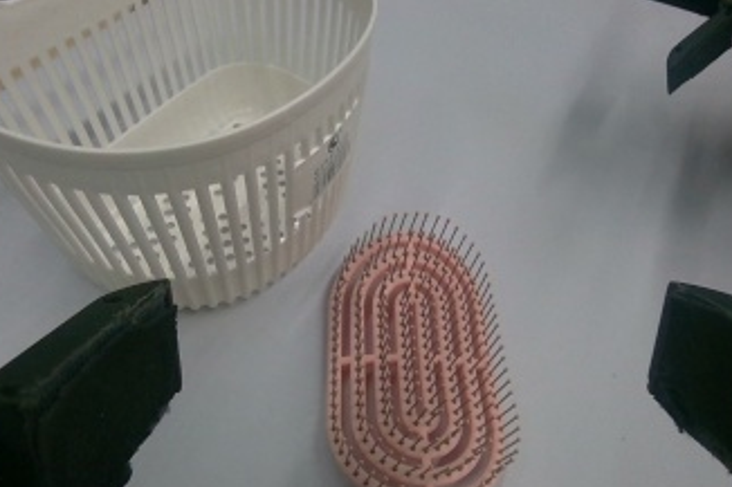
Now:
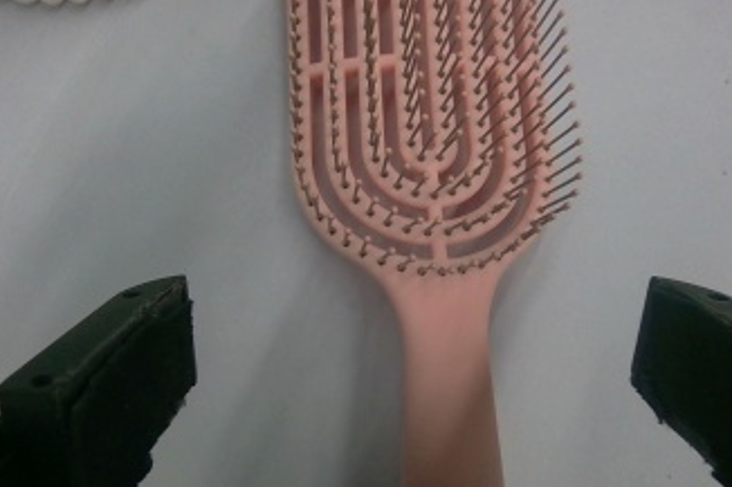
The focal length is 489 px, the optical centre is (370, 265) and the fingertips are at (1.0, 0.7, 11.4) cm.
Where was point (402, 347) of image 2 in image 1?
out of view
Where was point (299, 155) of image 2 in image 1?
[333, 417]
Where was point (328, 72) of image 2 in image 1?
[354, 363]
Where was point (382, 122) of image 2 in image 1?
[390, 397]
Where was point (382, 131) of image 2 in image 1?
[390, 403]
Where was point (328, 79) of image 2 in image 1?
[354, 367]
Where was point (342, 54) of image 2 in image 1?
[363, 352]
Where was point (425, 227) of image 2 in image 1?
[420, 473]
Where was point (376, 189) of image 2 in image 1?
[386, 445]
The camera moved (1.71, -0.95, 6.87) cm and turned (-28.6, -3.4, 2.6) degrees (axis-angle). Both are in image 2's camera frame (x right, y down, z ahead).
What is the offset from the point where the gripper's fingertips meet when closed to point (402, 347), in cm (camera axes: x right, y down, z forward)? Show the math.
Same point in image 1: out of view, so can't triangulate
Estimated depth: about 11.7 cm
Right of the camera = (x - centre x) * depth / focal length = (402 - 370) * 11.7 / 489 = 0.8 cm
Down from the camera = (y - centre y) * depth / focal length = (347 - 265) * 11.7 / 489 = 2.0 cm
Offset = (right, down, depth) - fingertips = (0.8, 2.0, 11.7) - (1.0, 0.7, 11.4) = (-0.2, 1.3, 0.3) cm
Would closing now pinch that exact spot? maybe
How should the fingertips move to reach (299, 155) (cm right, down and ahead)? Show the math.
Same point in image 1: (333, 417)
Lens distortion: small
Corrected for the turn = (333, 417) rotated by (28.6, 3.4, -2.6) degrees = (364, 168)
Parallax in x = 364 - 299 = 65 px
Pixels from centre = 364 - 370 = -6 px
Depth = (focal length * move right - pixels from centre * move ahead) / parallax = (489 * 1.71 - (-6) * 6.87) / 65 = (836.19 - (-41.22)) / 65 = 877.41 / 65 = 13.5 cm
Right of the camera = (x - centre x) * depth / focal length = (299 - 370) * 13.5 / 489 = -2.0 cm
Down from the camera = (y - centre y) * depth / focal length = (155 - 265) * 13.5 / 489 = -3.0 cm
Offset = (right, down, depth) - fingertips = (-2.0, -3.0, 13.5) - (1.0, 0.7, 11.4) = (-3.0, -3.7, 2.1) cm
Would closing now pinch that exact spot? no
